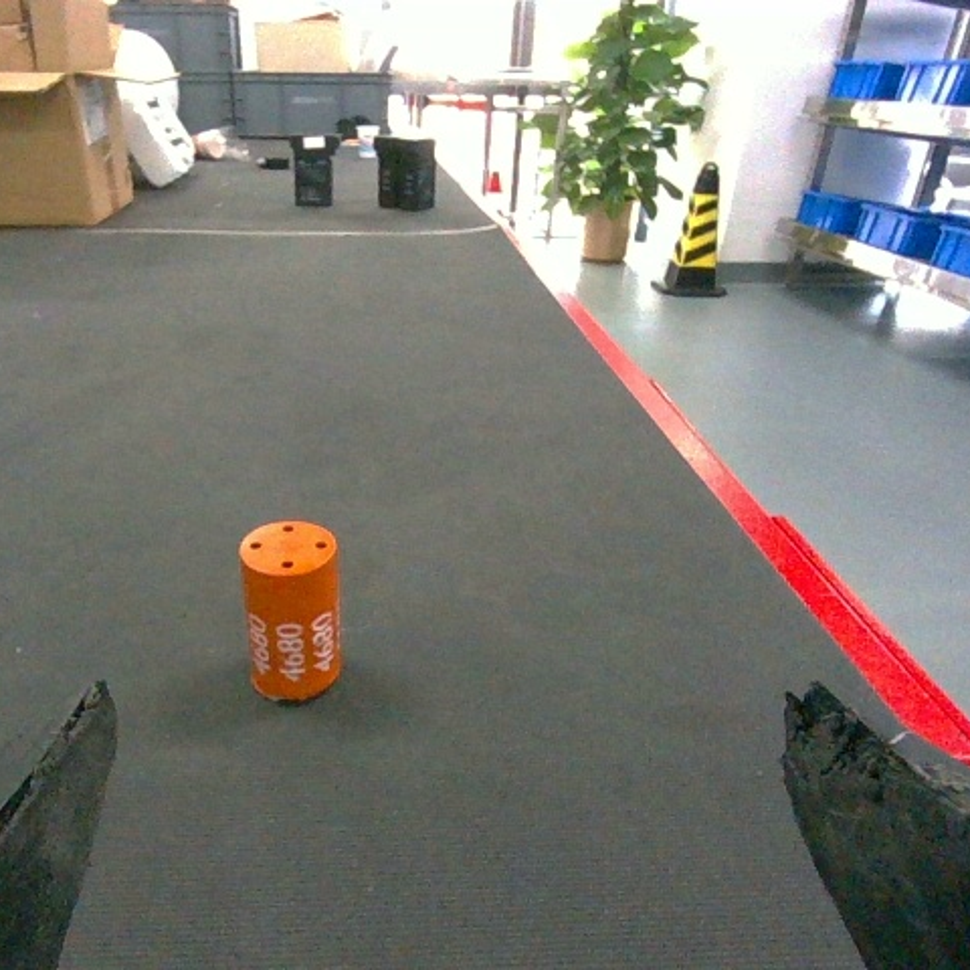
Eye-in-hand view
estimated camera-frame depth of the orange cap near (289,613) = 36.7 cm
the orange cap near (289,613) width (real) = 4.4 cm
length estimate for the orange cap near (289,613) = 8.8 cm
